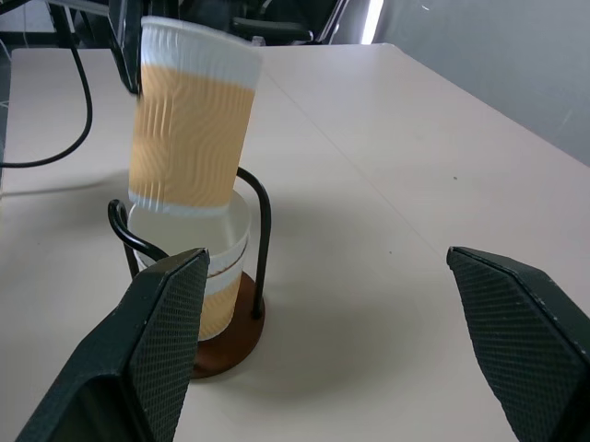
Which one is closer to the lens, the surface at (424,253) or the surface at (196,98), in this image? surface at (196,98)
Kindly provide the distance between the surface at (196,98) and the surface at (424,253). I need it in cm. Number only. 28.2
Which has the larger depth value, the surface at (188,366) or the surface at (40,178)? surface at (40,178)
